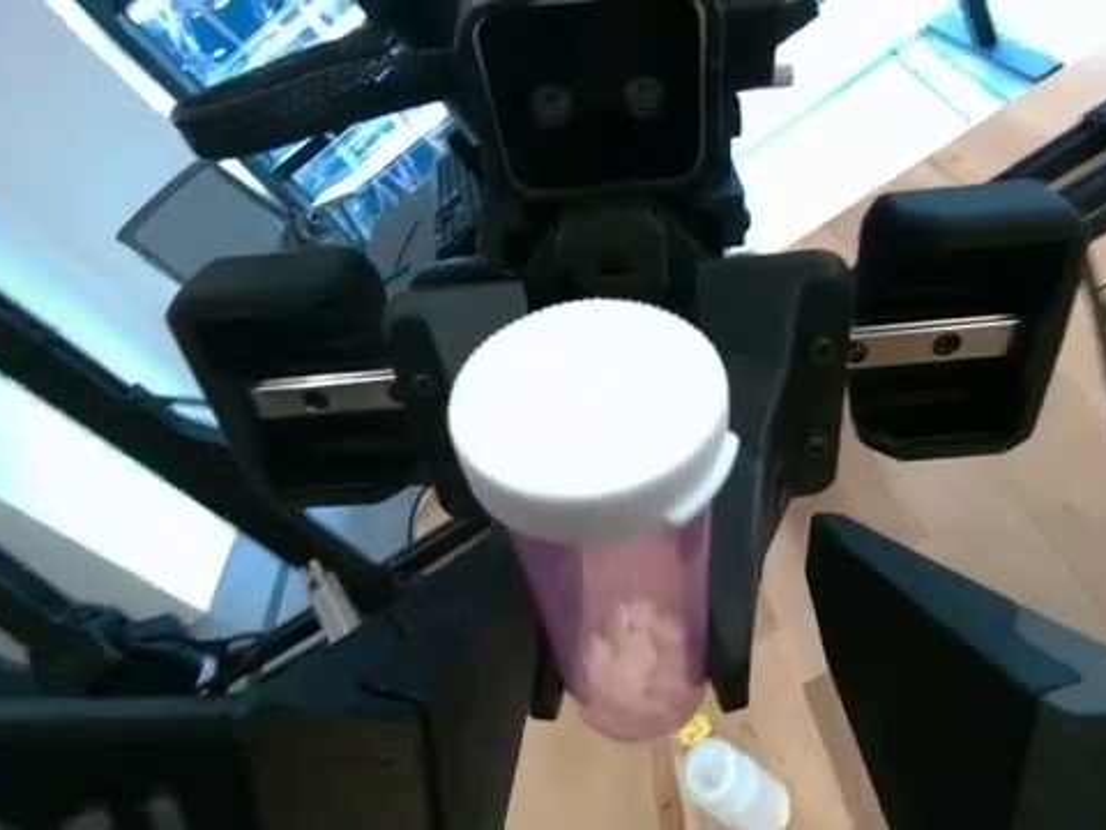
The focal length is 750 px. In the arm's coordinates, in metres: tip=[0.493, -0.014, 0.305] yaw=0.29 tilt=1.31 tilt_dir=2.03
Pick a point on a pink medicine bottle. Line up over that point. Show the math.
Pink medicine bottle: at (588, 402)
Spot straight below the gripper: (697, 551)
Offset right in the picture: about 0.010 m (as if seen from straight overhead; perspective puts the point's pixel left of the landing spot)
Offset up in the picture: about -0.016 m (as if seen from straight overhead; perspective puts the point's pixel above the landing spot)
Picture right, in the arm's axes = (cos(yaw), sin(yaw)) = (cos(0.29), sin(0.29)) = (0.958, 0.286)
Picture up, in the arm's axes = (-sin(yaw), cos(yaw)) = (-0.286, 0.958)
Move = offset right * picture right + offset up * picture up = 0.010 * (0.958, 0.286) + (-0.016) * (-0.286, 0.958) = (0.014, -0.012) m
Target = tip + move = (0.493, -0.014) + (0.014, -0.012) = (0.507, -0.026) m
Length of the move = sqrt(0.014^2 + (-0.012)^2) = 0.018 m
Lined up to begin with (within 0.02 m)? 0.018 < 0.02, so yes
